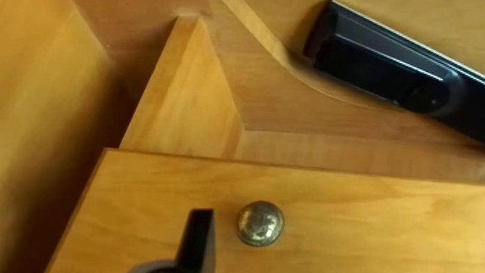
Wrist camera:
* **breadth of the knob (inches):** 0.8
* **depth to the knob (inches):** 8.7
